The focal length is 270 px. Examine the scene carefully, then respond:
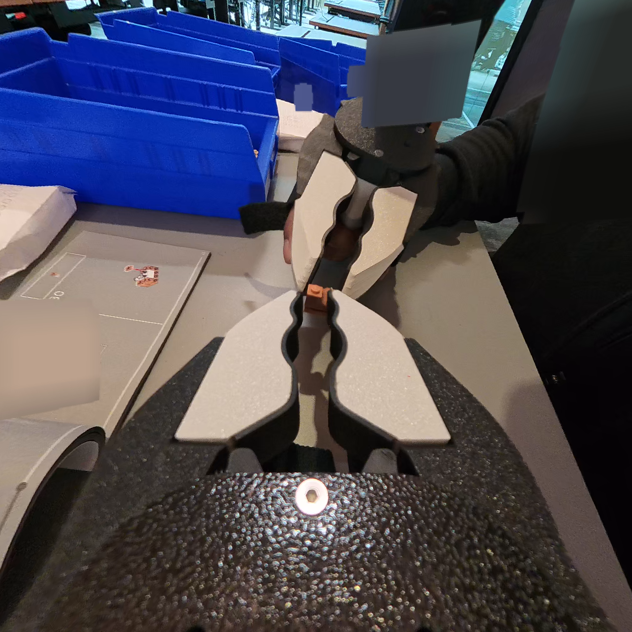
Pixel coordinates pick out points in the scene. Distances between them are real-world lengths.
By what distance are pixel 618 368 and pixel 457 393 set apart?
21.0 cm

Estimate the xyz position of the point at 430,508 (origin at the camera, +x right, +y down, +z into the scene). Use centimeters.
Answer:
(2.0, 3.4, 4.7)

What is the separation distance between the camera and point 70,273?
0.232m

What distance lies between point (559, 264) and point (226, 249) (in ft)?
1.062

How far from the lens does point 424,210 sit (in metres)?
0.170

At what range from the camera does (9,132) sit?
23.2 cm

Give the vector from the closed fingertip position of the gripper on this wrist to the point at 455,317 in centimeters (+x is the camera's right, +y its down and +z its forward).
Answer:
(14.1, 1.2, 12.3)

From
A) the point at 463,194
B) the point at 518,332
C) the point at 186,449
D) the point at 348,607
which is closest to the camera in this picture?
the point at 348,607

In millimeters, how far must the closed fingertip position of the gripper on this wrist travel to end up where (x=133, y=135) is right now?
236

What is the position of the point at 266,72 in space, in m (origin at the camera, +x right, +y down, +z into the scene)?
(-0.065, -0.322, 0.352)

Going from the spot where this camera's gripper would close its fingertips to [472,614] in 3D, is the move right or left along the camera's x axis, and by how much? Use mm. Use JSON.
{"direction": "right", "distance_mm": 23}

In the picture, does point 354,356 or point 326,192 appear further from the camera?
point 326,192

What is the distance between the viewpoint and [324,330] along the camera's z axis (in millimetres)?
235

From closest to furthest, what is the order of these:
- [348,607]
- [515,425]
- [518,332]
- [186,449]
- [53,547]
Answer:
[348,607], [186,449], [53,547], [515,425], [518,332]

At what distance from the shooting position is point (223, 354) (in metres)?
0.087

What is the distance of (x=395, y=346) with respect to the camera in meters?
0.090

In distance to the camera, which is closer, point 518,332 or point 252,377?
point 252,377

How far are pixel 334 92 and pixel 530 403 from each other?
30.09 inches

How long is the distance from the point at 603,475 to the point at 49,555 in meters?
0.338

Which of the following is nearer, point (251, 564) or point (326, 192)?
point (251, 564)

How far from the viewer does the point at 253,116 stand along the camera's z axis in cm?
38.4

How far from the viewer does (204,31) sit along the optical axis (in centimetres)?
59.9

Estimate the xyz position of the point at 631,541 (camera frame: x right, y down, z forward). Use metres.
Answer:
(0.199, 0.143, 0.168)

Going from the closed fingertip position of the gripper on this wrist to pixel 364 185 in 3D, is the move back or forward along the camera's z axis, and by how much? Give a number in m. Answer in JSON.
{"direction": "forward", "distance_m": 0.048}

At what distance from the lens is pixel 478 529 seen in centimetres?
4.5

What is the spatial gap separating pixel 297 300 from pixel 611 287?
25.0 cm

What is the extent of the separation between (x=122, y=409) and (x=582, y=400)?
33.5cm
